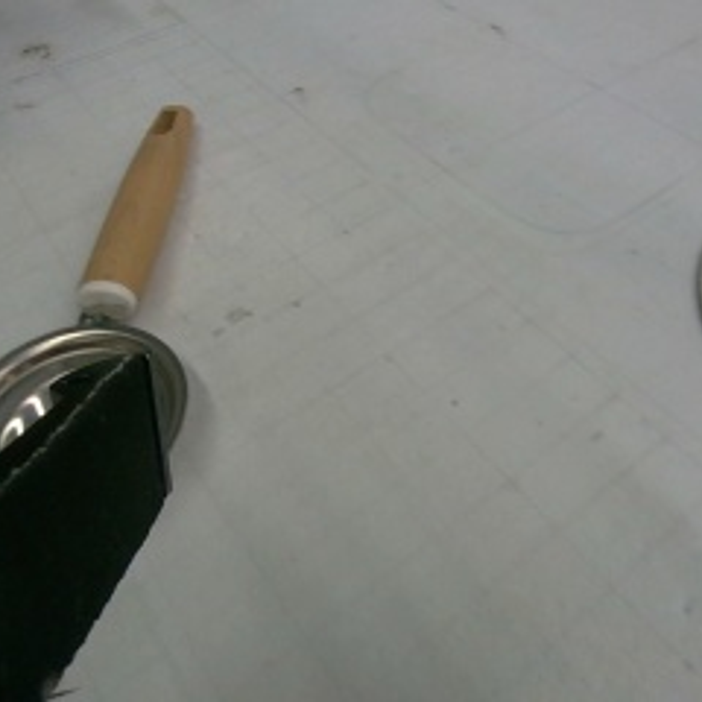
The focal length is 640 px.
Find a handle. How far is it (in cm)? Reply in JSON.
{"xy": [138, 217], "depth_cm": 23.5}
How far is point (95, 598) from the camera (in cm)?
7.1
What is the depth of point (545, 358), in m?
0.211
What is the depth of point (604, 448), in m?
0.190
